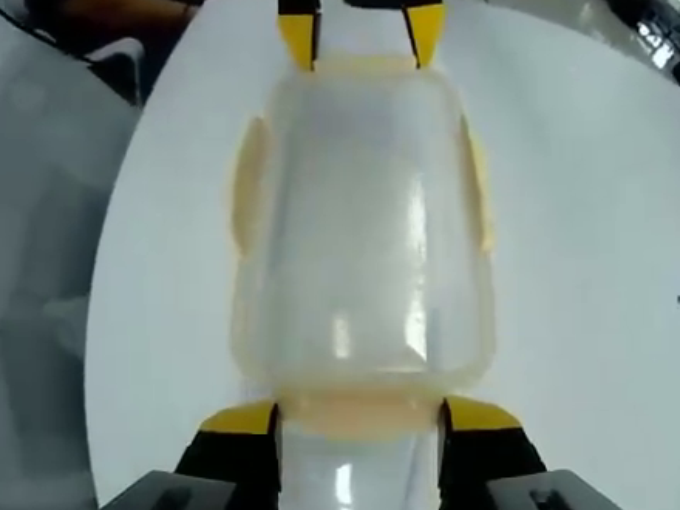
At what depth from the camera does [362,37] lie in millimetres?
319

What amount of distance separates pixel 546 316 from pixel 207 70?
0.409 m

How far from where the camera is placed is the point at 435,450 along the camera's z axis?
18.3 cm

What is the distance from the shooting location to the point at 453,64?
307 millimetres

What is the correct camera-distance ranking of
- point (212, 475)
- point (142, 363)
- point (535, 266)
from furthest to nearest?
point (535, 266) > point (142, 363) > point (212, 475)

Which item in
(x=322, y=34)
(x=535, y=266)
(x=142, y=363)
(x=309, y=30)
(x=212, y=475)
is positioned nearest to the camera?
(x=212, y=475)

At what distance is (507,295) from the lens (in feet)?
0.719

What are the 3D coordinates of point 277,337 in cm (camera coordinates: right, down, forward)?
(-3.6, 4.8, 18.3)

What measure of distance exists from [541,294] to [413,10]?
21.9 centimetres

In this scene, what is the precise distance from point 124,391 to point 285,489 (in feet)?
0.448

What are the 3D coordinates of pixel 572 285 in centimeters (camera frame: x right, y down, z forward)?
(19.3, 2.7, 22.2)

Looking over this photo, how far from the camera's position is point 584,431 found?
0.180m

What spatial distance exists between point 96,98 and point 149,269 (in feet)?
0.683

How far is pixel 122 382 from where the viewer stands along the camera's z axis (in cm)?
19.4

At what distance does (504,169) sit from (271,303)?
0.225m

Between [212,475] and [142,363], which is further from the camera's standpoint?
[142,363]

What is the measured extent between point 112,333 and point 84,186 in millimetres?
237

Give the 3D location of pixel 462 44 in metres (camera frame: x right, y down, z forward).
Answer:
(0.150, -0.264, 0.324)

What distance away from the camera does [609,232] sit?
0.786ft

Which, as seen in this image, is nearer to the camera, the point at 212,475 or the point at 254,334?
the point at 212,475

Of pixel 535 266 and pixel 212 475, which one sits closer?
pixel 212 475

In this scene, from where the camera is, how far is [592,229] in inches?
9.46

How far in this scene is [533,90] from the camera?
11.87 inches
